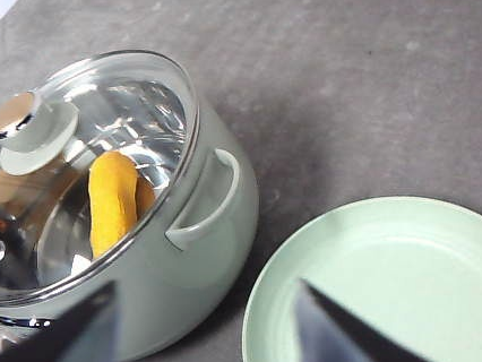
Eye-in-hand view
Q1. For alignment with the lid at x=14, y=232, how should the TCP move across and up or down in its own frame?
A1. The alignment correction needed for the lid at x=14, y=232 in gripper coordinates is 7.1 inches to the left and 5.3 inches down.

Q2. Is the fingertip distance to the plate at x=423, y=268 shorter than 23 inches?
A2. Yes.

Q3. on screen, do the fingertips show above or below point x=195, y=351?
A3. The fingertips appear above point x=195, y=351 in the frame.

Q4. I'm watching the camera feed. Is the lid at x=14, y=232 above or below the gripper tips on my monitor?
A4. In the image, the lid at x=14, y=232 is above the gripper tips.

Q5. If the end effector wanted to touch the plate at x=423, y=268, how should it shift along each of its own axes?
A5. Go 6.0 inches to the right, 4.3 inches down and 8.0 inches forward.

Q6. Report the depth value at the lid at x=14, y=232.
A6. About 18.8 inches.

